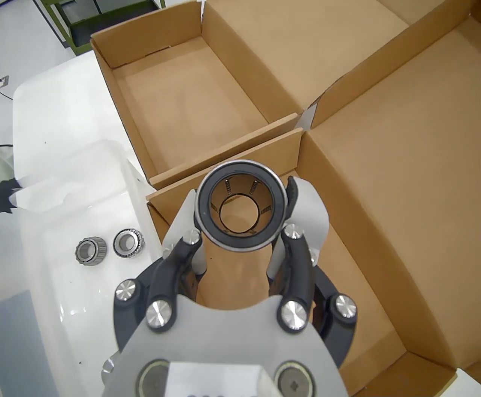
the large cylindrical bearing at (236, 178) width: 5 cm
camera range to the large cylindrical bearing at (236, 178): 10 cm
